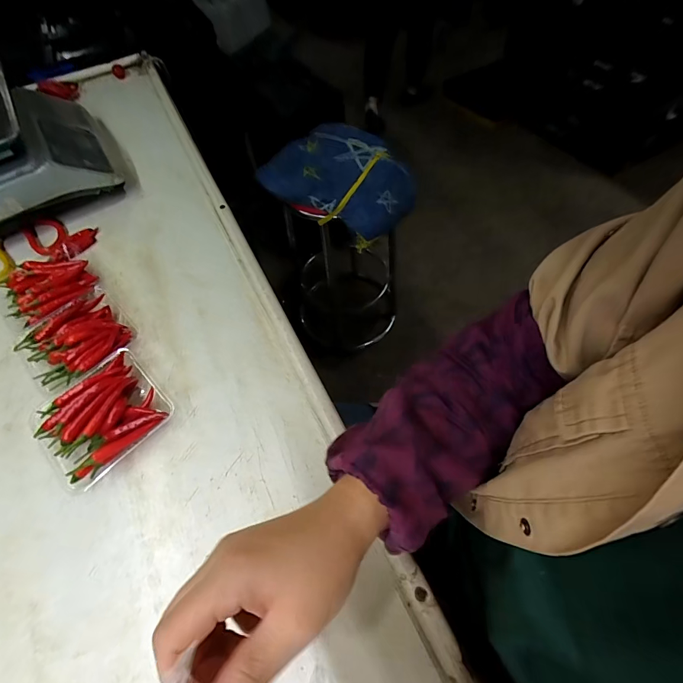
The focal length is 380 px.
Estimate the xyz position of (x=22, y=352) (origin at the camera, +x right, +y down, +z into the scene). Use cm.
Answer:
(-40.5, 1.4, 48.0)

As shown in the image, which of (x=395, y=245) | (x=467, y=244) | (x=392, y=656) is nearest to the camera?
(x=392, y=656)

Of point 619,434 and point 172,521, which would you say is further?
point 172,521

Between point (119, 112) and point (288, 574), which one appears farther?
point (119, 112)

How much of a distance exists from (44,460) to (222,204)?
422 mm

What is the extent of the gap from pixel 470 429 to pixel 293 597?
0.151 metres

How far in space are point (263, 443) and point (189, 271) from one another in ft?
0.995

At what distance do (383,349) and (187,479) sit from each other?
980 mm

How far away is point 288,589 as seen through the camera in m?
0.185

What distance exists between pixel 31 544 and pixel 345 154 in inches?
37.55

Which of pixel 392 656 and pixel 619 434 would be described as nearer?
pixel 619 434

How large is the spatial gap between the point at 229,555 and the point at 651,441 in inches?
7.98

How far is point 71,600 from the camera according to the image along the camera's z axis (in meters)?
0.345

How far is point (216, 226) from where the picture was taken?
60.3 cm

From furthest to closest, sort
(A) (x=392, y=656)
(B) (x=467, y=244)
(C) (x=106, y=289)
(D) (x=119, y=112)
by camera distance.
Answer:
(B) (x=467, y=244)
(D) (x=119, y=112)
(C) (x=106, y=289)
(A) (x=392, y=656)

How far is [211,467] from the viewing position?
398 mm

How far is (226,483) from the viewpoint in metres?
0.390

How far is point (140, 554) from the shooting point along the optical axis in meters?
0.360

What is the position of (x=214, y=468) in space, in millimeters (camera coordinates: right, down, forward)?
(-134, 134, 398)

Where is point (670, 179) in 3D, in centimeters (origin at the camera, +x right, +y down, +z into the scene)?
(166.6, -81.9, 191.5)

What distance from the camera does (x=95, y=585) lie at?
34.9 centimetres

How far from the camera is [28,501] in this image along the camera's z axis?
0.398 m

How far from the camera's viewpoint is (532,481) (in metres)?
0.217
